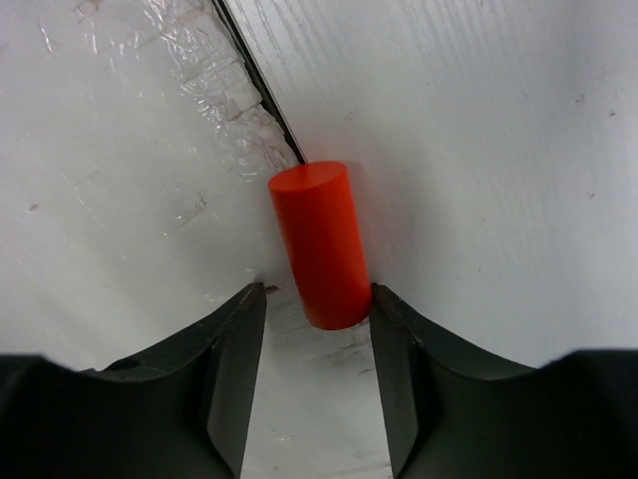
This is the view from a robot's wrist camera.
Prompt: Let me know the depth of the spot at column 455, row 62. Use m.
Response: That's 0.108 metres.

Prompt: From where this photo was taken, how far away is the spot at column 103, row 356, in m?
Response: The spot at column 103, row 356 sits about 0.182 metres away.

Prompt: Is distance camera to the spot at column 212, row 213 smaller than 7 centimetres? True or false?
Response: False.

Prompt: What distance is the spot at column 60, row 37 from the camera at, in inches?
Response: 4.4 inches.

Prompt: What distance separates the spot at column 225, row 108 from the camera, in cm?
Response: Roughly 12.0 centimetres from the viewpoint.

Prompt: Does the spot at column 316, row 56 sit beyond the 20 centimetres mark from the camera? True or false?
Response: False.

